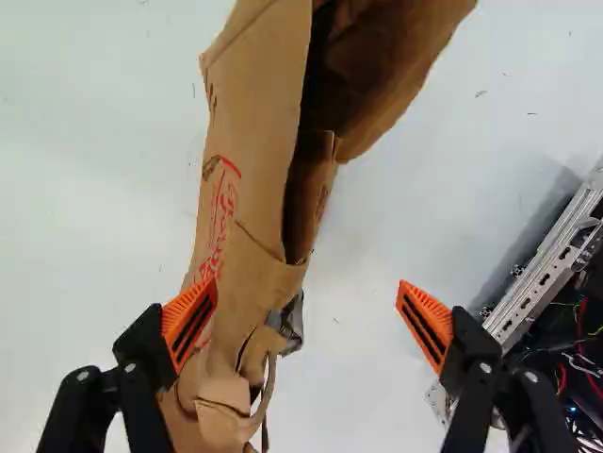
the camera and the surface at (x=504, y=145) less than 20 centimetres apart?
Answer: No.
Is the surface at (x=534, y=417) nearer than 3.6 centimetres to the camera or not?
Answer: No.
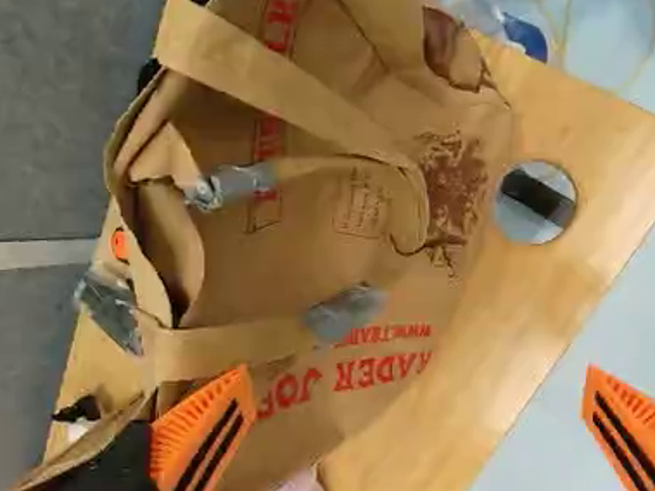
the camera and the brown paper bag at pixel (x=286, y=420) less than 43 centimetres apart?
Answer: Yes.
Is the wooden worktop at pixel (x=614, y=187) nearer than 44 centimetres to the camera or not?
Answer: Yes.
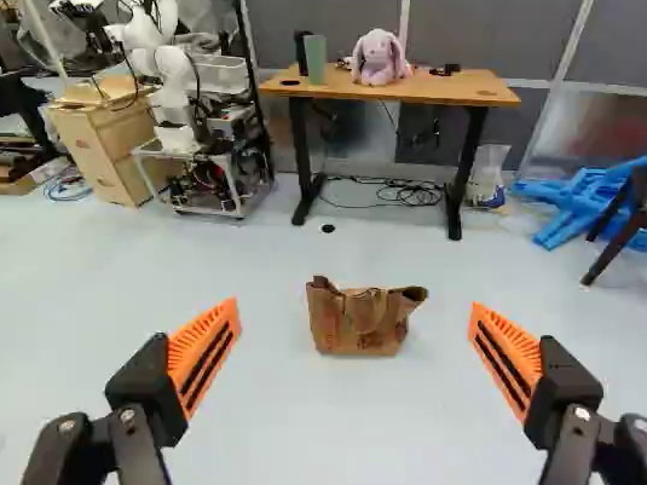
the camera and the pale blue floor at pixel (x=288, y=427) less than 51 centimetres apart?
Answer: No.
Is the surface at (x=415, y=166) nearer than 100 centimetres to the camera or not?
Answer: No.
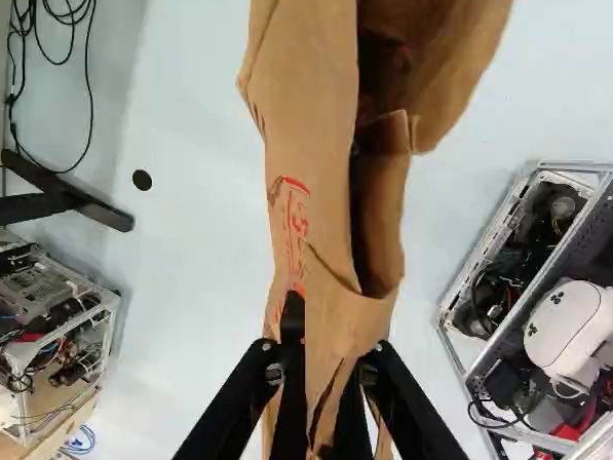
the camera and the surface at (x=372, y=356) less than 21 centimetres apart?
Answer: Yes.
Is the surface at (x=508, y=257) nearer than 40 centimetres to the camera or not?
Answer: No.
